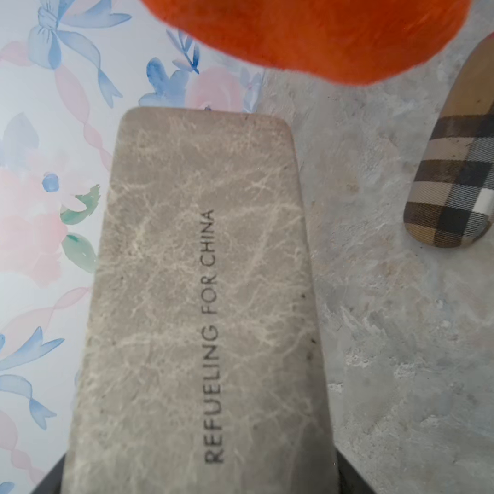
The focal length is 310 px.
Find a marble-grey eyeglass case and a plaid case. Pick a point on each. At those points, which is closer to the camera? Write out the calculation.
Marble-grey eyeglass case: pixel (198, 305), depth ≈ 8.4 cm
Plaid case: pixel (485, 138), depth ≈ 22.9 cm
Comparison: 8.4 < 22.9
Closer to the camera: marble-grey eyeglass case
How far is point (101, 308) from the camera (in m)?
0.084
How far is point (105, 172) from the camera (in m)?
0.568
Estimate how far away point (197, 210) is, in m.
0.098
